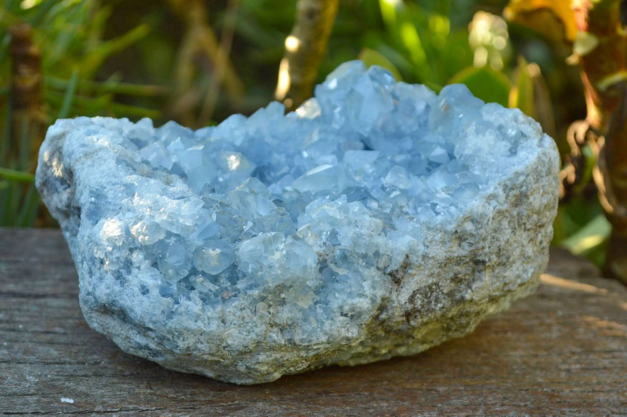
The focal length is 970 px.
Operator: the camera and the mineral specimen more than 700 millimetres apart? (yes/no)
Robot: No.
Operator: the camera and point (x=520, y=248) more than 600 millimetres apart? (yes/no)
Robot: No.
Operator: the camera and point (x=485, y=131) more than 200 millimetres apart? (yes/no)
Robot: Yes.
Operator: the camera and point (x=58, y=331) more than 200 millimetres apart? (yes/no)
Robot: Yes.
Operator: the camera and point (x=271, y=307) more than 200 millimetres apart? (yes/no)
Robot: Yes.
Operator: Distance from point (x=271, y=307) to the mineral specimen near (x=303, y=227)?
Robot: 28 millimetres.
